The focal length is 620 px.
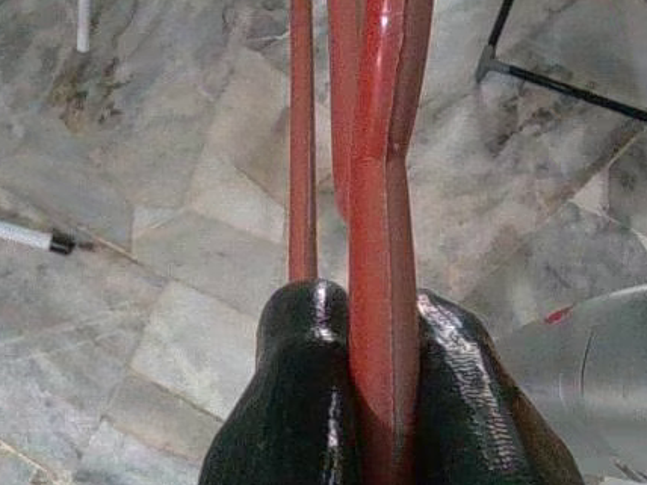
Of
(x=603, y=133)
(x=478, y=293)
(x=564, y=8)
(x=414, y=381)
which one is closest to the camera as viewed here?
(x=414, y=381)

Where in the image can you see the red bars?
(383, 139)

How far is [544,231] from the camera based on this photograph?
104.0 centimetres

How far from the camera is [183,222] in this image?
0.989 m

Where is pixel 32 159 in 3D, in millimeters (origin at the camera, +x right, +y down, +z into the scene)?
(-483, -138, 1036)

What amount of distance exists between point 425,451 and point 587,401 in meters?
0.265

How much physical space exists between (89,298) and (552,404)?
75.6 cm

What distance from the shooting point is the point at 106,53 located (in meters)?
1.182

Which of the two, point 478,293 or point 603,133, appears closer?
point 478,293

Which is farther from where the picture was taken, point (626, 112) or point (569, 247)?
point (626, 112)

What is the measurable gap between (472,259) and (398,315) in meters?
0.957

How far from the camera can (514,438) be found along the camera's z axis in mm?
60

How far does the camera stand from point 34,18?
4.004ft

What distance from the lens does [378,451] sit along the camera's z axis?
0.202 ft

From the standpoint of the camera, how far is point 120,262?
944 mm

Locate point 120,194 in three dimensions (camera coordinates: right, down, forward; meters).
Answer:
(-0.330, -0.078, 1.011)

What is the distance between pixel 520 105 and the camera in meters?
1.200

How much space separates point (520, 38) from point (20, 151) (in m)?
0.993
